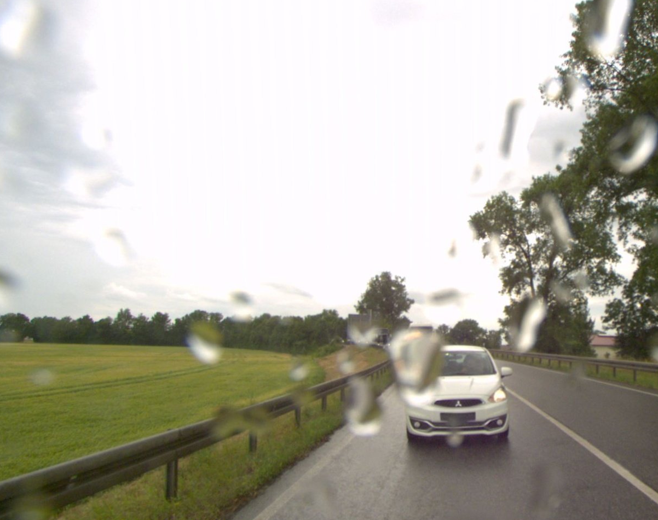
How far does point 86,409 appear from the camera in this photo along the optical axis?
2449 cm

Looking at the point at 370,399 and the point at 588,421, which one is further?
the point at 370,399

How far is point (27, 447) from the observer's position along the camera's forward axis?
1571cm

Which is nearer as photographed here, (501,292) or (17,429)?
(17,429)

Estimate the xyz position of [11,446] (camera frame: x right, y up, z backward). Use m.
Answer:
(-8.27, -5.25, -15.76)

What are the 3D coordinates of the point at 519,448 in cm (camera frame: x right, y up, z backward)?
(288, -281, -680)

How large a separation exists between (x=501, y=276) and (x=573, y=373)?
39.0 meters

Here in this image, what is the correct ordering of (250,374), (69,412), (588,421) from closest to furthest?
1. (588,421)
2. (69,412)
3. (250,374)

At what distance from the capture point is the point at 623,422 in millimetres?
8241

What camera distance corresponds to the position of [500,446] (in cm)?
701

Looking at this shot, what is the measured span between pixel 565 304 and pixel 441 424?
5387 centimetres

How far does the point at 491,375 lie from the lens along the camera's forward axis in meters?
7.92

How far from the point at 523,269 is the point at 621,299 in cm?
1497

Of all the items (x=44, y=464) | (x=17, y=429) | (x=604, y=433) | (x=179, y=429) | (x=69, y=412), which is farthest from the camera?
(x=69, y=412)

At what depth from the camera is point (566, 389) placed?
14.3 metres

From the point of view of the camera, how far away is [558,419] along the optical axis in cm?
913

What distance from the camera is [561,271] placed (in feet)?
188

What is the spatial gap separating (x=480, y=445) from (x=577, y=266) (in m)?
54.6

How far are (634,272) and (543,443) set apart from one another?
172ft

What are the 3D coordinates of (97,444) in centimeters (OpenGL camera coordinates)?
(-605, -514, -1522)

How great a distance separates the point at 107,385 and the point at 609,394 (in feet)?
110

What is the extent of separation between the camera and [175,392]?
3248 cm

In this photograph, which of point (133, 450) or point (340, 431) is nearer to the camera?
point (340, 431)
